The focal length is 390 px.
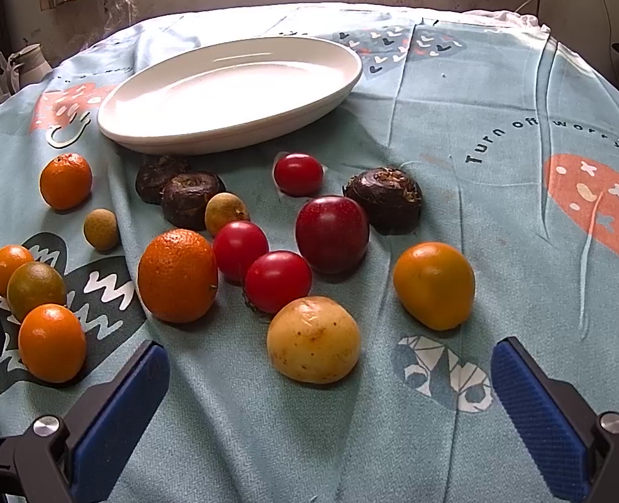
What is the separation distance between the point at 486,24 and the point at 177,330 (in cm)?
66.0

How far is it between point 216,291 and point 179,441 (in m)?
0.075

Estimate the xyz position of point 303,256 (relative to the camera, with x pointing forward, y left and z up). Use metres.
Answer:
(0.195, 0.003, -0.003)

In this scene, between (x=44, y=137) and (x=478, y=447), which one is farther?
(x=44, y=137)

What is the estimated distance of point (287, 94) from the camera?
1.147 feet

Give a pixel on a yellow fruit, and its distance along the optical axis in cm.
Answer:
(314, 339), 14.4 cm

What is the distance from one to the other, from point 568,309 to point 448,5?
3.830 ft

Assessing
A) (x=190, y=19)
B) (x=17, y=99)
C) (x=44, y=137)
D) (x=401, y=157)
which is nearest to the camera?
(x=401, y=157)

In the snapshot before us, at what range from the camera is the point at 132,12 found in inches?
39.84

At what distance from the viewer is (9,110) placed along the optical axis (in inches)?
16.01

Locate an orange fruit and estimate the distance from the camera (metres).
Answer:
(433,286), 0.163 metres

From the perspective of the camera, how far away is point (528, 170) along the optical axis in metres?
0.240

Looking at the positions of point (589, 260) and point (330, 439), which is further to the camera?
point (589, 260)

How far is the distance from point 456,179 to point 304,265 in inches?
4.97

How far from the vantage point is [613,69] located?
91.0 centimetres

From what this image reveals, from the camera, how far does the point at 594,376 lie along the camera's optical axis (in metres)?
0.134

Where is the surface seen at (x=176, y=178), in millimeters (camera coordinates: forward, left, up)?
(244, 89, 48)

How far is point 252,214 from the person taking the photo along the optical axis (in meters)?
0.246

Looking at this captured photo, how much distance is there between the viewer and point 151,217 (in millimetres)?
248

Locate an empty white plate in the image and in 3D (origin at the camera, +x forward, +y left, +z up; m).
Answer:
[231,92], at (0.366, 0.082, 0.160)
